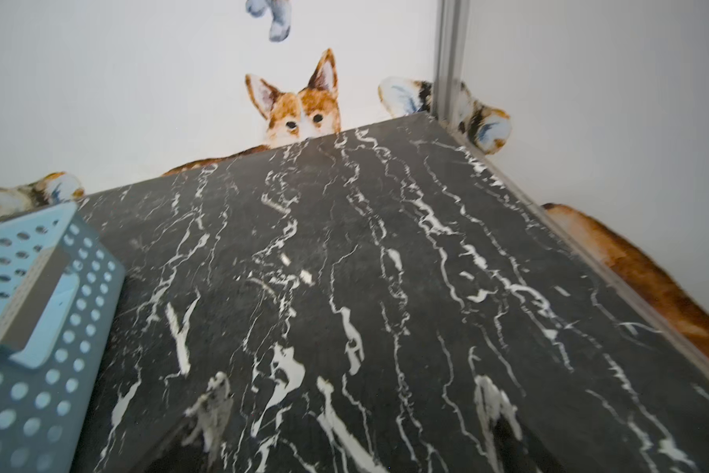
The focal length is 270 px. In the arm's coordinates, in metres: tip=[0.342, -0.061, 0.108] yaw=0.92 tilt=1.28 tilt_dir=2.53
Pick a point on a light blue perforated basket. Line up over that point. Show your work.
Light blue perforated basket: pixel (53, 273)
Spot straight below the gripper: (376, 452)
Error right in the image: about -0.221 m
Error up in the image: about 0.086 m
Image right, in the arm's axes = (cos(yaw), sin(yaw)) = (cos(0.92), sin(0.92)) = (0.606, 0.796)
Image up, in the arm's axes = (-sin(yaw), cos(yaw)) = (-0.796, 0.606)
Move = error right * image right + error up * image up = -0.221 * (0.606, 0.796) + 0.086 * (-0.796, 0.606) = (-0.202, -0.124) m
New position = tip + move = (0.342, -0.061) + (-0.202, -0.124) = (0.140, -0.185) m
Length of the move = sqrt((-0.202)^2 + (-0.124)^2) = 0.237 m
Lined up before the move (within 0.02 m)? 0.237 >= 0.02, so no
